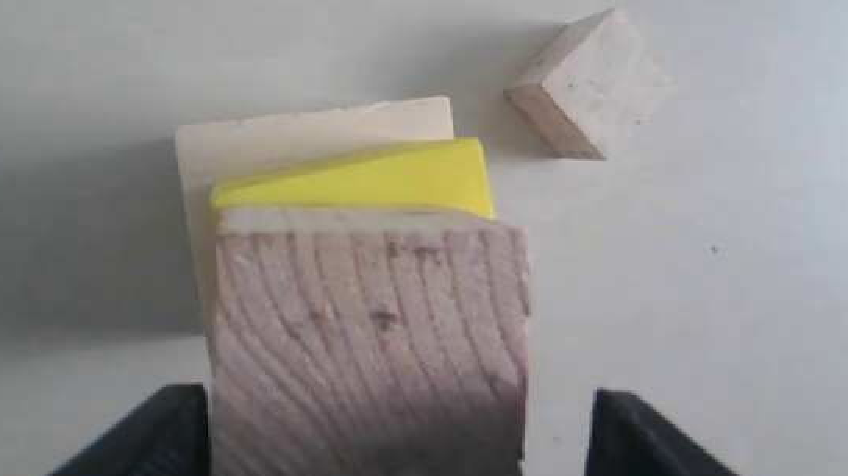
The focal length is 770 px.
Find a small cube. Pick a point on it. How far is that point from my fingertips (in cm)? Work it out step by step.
Where the fingertips would meet: at (410, 444), depth ≈ 12.0 cm
Small cube: at (595, 83), depth ≈ 27.6 cm
Ahead = object depth - fingertip depth = 27.6 - 12.0 = 15.6 cm
Right of the fingertips ≈ 6.9 cm
Down from the fingertips ≈ -8.8 cm
Straight-line distance = √(ahead² + right² + down²) = √(15.6² + 6.9² + (-8.8)²) = 19.2 cm
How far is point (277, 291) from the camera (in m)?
0.102
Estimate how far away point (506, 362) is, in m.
0.108
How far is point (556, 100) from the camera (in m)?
0.274
